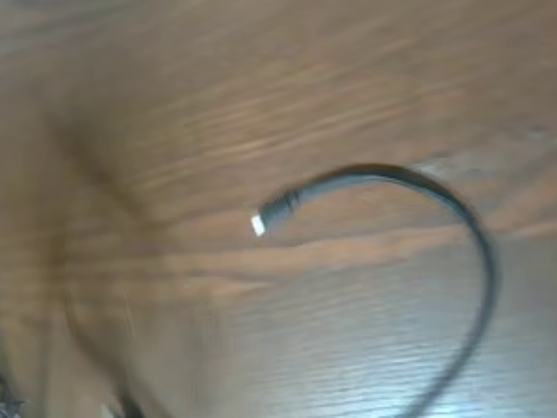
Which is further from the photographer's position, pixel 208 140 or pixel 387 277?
pixel 208 140

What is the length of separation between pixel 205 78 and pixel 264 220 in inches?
3.81

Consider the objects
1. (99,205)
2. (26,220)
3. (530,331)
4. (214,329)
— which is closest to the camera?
(530,331)

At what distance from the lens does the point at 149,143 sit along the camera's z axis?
1.322 ft

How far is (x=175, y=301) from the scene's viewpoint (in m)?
0.396

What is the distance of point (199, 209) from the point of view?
388mm

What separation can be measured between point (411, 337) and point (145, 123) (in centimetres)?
21.8

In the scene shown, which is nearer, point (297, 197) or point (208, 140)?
point (297, 197)

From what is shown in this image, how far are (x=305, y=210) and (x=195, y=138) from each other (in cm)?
8.7

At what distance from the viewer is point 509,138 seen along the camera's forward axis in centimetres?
31.0

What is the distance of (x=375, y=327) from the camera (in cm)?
33.9

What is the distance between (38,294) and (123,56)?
7.20 inches

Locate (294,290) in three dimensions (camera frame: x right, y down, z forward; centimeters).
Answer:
(1.0, 4.9, 36.0)

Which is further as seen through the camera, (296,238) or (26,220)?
(26,220)

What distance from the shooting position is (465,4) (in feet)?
1.049

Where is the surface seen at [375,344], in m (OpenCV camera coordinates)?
(0.056, 0.078, 0.339)

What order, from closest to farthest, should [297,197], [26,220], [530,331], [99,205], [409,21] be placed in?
[530,331] → [409,21] → [297,197] → [99,205] → [26,220]

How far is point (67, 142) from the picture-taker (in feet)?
1.416

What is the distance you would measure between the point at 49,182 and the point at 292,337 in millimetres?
213

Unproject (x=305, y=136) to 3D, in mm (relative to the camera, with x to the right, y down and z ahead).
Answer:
(16, -42, 357)

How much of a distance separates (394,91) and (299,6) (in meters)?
0.077

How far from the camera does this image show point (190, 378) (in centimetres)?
39.1

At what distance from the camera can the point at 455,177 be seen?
1.054 feet
